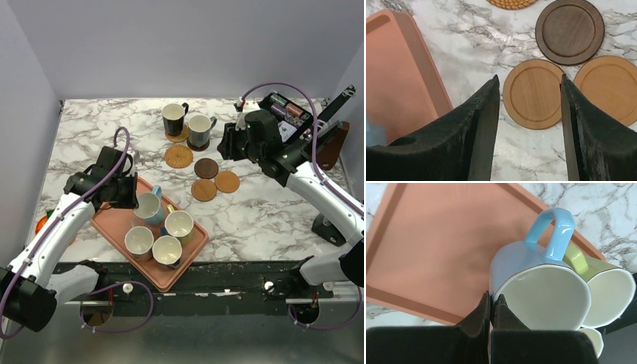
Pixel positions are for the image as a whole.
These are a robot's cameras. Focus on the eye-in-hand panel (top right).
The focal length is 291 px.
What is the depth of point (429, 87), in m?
0.38
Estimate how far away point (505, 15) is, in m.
0.40
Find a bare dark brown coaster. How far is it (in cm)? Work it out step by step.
Location: (569, 30)
Edge pixels: (545, 56), (594, 6)
Apparent size = √((594 − 545)² + (56 − 6)²) = 70 px
Physical size ≈ 8.9 cm
Depth = focal length × physical size ÷ apparent size = 291 × 8.9 ÷ 70 = 37.0 cm
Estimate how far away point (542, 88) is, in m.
0.37
